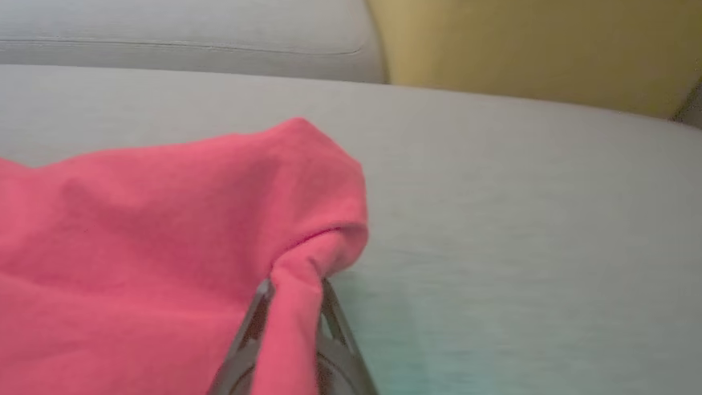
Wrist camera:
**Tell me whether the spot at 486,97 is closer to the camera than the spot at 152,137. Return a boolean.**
false

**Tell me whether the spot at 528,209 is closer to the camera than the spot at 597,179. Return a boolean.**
true

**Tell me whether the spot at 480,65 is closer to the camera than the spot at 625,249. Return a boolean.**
false

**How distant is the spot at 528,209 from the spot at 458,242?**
Best guess: 5.1 cm.

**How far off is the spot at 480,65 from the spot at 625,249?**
That's roughly 29.3 cm.

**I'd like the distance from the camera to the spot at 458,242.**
Roughly 17.5 cm.

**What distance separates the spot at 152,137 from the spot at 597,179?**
Approximately 24.5 cm.

